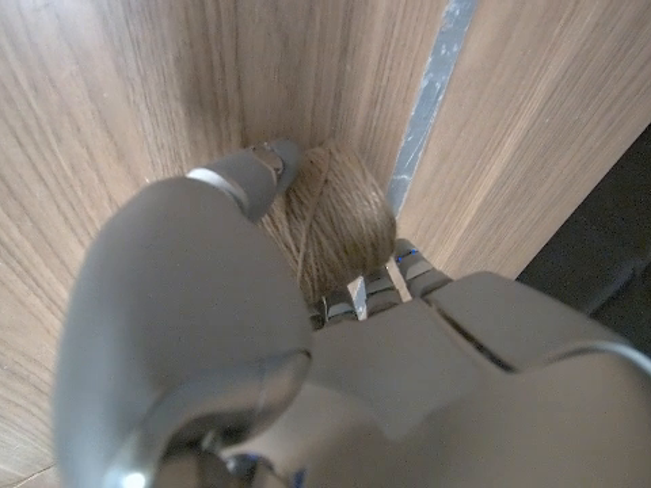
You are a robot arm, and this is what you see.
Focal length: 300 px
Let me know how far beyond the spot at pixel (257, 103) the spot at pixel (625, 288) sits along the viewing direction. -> 20.0 cm
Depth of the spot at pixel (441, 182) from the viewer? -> 24.9 cm
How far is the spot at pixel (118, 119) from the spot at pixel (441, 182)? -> 21.9 cm
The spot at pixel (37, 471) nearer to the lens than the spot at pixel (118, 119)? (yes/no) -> No
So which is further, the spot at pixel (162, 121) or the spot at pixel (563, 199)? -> The spot at pixel (563, 199)
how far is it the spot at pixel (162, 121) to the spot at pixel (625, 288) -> 44.5 cm
